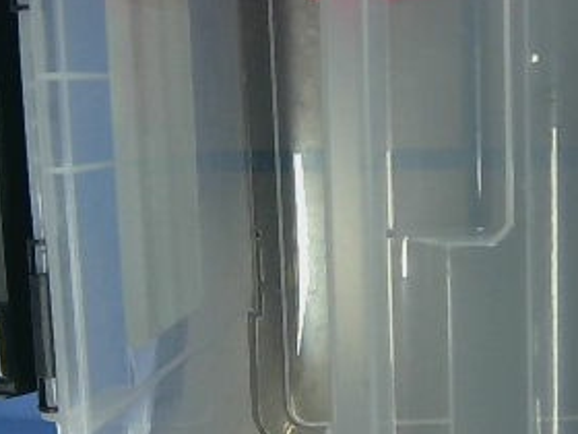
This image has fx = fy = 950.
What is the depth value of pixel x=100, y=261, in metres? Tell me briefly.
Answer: In this image, the depth of pixel x=100, y=261 is roughly 0.312 m.
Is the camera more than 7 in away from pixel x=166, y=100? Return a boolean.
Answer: True
